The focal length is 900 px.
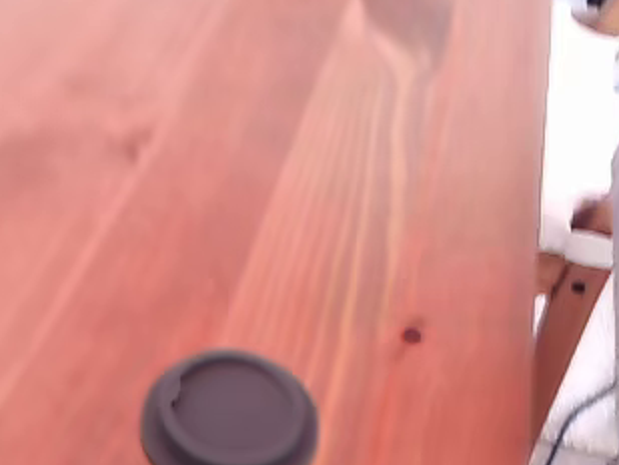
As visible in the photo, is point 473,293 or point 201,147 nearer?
point 473,293

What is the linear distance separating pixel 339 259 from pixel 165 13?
0.153 meters

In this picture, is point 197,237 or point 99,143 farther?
point 99,143

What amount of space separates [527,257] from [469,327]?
4.0 cm

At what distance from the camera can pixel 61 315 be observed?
0.244 metres

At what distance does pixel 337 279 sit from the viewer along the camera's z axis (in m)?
0.271

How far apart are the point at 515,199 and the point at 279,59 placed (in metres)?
0.110

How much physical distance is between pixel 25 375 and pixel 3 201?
0.233ft

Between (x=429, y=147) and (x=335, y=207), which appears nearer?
(x=335, y=207)

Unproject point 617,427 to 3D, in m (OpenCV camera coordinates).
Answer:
(0.083, 0.053, 0.249)

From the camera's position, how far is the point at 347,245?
283mm

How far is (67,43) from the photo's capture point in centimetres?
34.7

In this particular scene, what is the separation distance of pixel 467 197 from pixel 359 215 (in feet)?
0.130

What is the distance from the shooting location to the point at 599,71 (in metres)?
0.903

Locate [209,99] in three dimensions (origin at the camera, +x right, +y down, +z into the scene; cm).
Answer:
(-3.7, -4.8, 33.3)

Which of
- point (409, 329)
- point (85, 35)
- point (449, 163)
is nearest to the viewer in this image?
point (409, 329)

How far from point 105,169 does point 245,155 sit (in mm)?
48

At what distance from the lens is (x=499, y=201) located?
1.021 ft

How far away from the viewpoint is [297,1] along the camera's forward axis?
0.398 metres

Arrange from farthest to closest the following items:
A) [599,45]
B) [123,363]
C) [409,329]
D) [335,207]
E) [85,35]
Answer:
[599,45] > [85,35] > [335,207] > [409,329] > [123,363]

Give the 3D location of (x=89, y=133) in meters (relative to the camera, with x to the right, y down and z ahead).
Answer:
(-0.075, -0.034, 0.307)

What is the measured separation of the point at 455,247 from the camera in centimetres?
29.0

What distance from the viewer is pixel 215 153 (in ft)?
1.016
